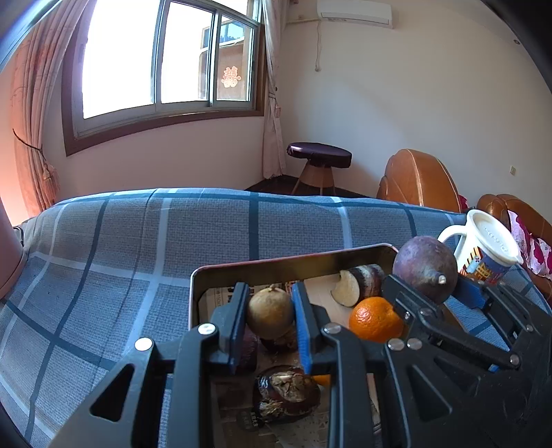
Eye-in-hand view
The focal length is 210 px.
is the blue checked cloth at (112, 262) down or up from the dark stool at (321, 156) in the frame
down

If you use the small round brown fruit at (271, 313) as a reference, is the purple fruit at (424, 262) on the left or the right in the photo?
right

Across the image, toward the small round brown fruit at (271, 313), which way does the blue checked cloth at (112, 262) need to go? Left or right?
right

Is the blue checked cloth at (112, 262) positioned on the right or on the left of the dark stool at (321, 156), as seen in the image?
left

